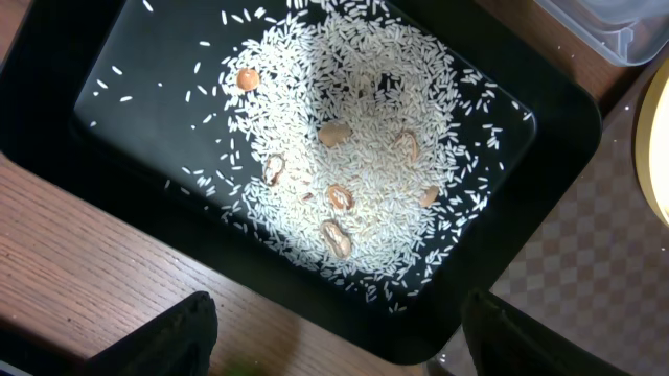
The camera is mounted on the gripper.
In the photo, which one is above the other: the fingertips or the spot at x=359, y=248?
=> the spot at x=359, y=248
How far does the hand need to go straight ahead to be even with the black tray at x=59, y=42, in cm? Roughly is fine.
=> 11 centimeters
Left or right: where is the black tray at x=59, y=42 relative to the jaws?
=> left
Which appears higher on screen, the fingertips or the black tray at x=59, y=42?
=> the black tray at x=59, y=42
